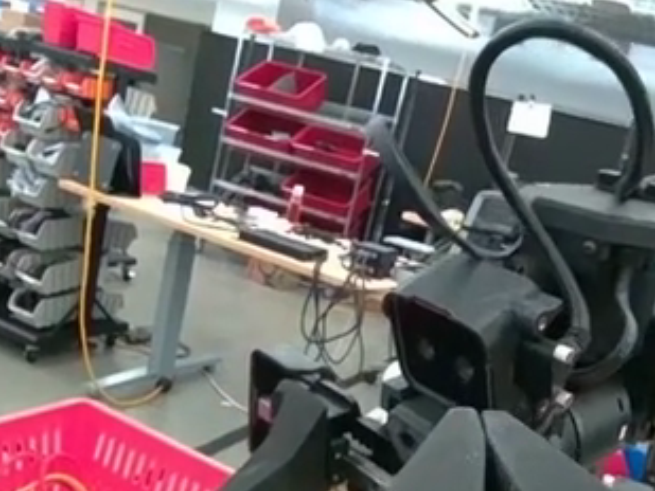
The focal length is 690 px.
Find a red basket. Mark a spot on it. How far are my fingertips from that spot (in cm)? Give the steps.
Where the fingertips would meet: at (482, 448), depth ≈ 11.0 cm
Red basket: at (282, 85), depth ≈ 510.4 cm
Ahead = object depth − fingertip depth = 510.4 − 11.0 = 499.4 cm
Right of the fingertips ≈ -102.3 cm
Down from the fingertips ≈ -182.8 cm
Straight-line distance = √(ahead² + right² + down²) = √(499.4² + (-102.3)² + (-182.8)²) = 541.6 cm
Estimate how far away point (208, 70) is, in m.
5.29
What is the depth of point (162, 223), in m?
2.33
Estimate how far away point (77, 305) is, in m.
2.89
